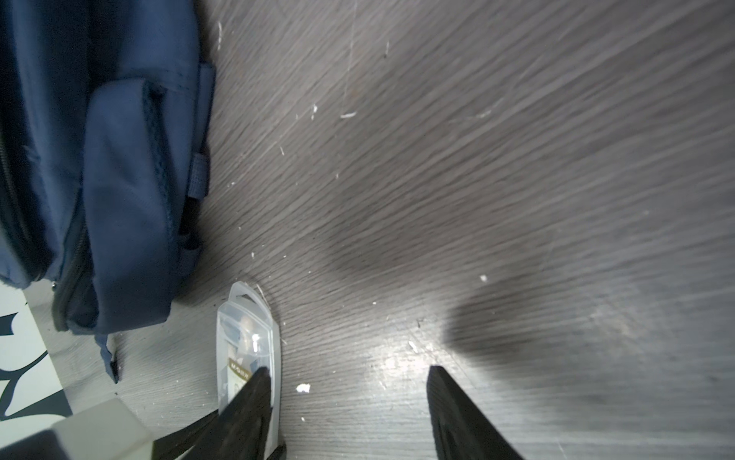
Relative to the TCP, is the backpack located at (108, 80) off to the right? No
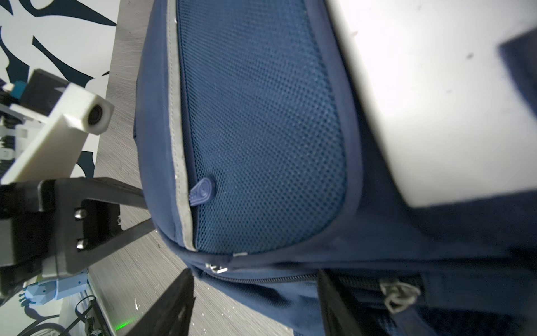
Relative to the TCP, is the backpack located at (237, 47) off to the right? No
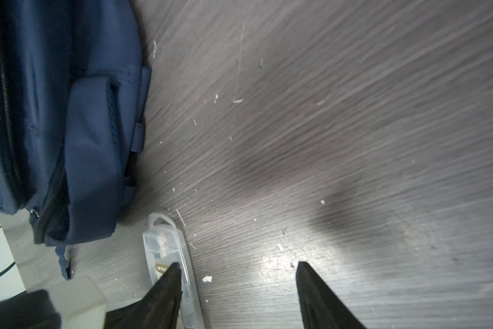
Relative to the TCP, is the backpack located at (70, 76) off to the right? No
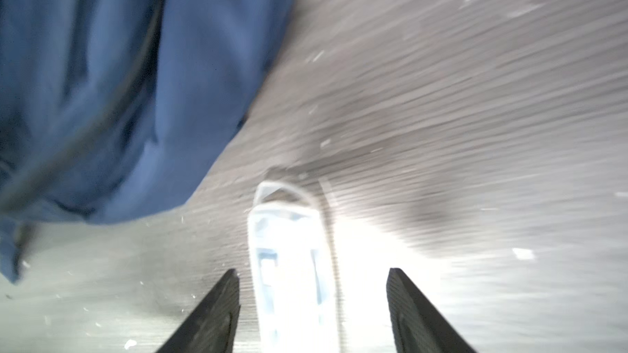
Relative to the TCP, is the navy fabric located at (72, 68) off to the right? No
